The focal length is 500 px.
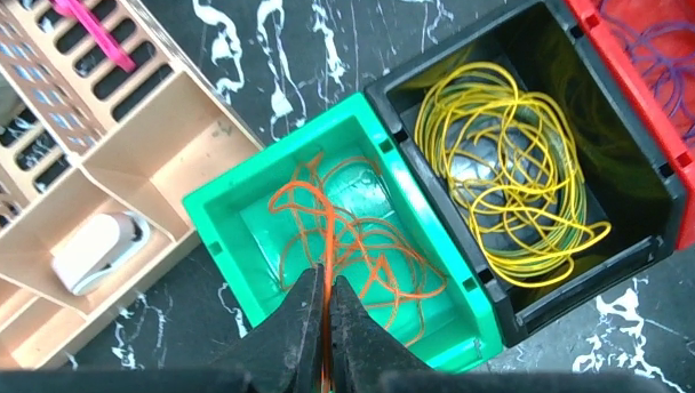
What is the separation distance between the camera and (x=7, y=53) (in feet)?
1.027

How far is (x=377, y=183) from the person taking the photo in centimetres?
35.0

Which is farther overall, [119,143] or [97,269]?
[97,269]

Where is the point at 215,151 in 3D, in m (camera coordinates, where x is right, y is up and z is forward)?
(-0.096, 0.033, 0.360)

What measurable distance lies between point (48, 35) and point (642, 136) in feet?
1.342

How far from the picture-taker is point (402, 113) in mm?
335

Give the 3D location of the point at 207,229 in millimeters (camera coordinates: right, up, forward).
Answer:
(-79, -18, 276)

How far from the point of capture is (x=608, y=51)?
0.273 metres

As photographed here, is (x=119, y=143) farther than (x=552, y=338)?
No

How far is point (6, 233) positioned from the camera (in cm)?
27.6

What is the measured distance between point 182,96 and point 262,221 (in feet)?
0.335

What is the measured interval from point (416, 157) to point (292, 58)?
0.144 metres

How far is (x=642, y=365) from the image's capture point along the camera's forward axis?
13.25 inches

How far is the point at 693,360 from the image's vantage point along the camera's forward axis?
1.098 ft

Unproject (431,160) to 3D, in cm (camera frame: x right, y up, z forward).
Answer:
(5.4, 2.3, 32.5)

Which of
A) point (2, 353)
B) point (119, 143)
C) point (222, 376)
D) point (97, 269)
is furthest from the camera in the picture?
point (2, 353)

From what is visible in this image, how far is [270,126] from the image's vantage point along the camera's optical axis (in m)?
0.362

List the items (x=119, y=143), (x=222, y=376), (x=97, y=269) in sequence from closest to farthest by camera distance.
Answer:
(x=222, y=376), (x=119, y=143), (x=97, y=269)

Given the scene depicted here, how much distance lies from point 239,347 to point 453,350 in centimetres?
24.1

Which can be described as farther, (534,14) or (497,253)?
(497,253)

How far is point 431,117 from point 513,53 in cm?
7.0

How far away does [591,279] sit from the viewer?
30.0cm

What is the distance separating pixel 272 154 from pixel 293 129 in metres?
0.086
